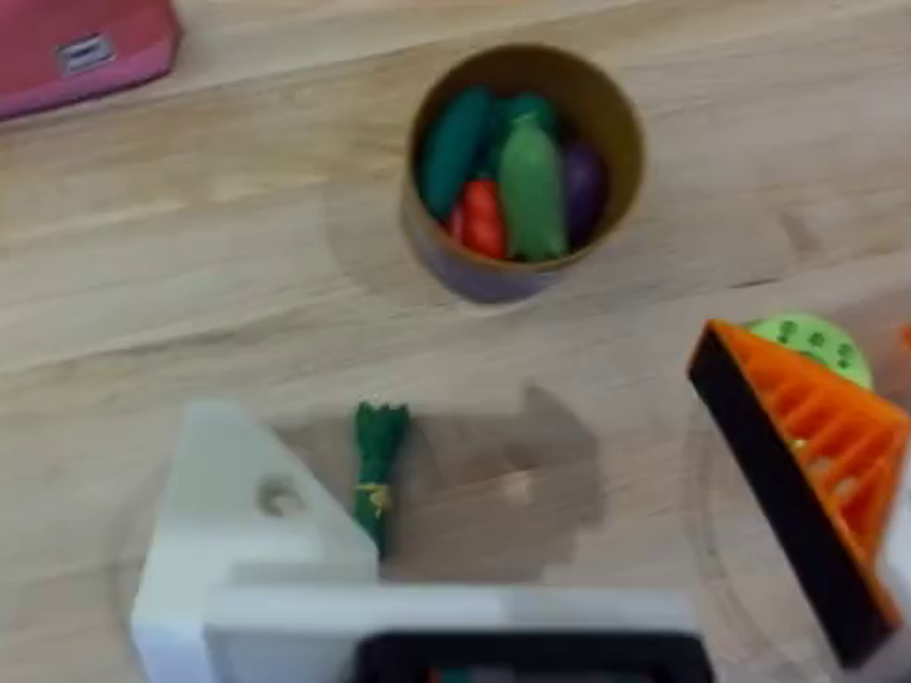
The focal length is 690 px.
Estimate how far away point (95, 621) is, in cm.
44.0
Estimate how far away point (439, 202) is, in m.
0.445
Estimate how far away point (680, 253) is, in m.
0.510
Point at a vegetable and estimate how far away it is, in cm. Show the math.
Pixel: (460, 126)
Endpoints: (429, 211), (473, 88)
Size in the image = sqrt((473 - 429)^2 + (211 - 88)^2) = 131 px
Real size ≈ 8.7 cm
Distance = focal length * real size / size in the image = 690 * 8.7 / 131 = 45.8 cm
